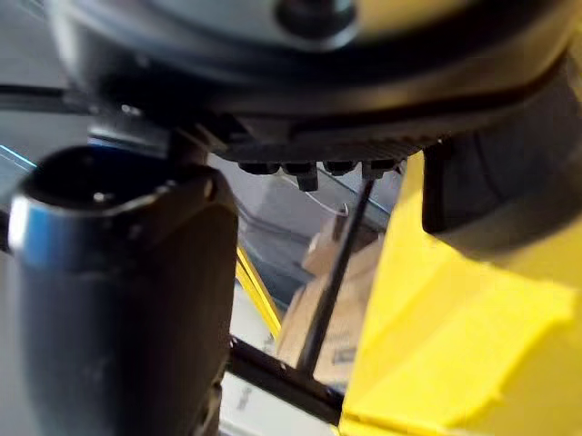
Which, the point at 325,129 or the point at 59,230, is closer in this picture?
the point at 59,230

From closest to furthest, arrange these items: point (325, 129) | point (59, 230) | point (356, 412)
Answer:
point (59, 230)
point (325, 129)
point (356, 412)

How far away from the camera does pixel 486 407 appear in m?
0.167

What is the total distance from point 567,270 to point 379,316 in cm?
19.1

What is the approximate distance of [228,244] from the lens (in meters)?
0.069

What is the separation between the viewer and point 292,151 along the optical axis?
72 millimetres

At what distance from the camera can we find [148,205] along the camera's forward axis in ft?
0.140

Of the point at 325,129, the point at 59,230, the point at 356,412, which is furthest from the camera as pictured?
the point at 356,412

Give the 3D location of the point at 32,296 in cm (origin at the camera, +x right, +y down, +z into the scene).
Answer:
(-3.8, 1.1, 4.0)

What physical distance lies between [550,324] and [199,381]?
0.658 feet

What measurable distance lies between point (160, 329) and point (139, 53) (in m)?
0.046

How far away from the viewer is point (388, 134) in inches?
2.50

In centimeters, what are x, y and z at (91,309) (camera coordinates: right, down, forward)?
(-3.0, 1.3, 4.0)

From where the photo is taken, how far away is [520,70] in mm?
50

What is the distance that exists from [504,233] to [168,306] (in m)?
0.259

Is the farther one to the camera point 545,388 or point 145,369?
point 545,388

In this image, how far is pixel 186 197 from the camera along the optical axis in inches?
2.01

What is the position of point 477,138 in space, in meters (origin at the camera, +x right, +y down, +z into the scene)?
(0.184, -0.087, 0.281)

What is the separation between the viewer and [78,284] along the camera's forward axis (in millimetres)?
39

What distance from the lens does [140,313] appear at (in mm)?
45

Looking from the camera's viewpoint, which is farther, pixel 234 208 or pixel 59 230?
pixel 234 208

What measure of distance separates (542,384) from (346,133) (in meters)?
0.185
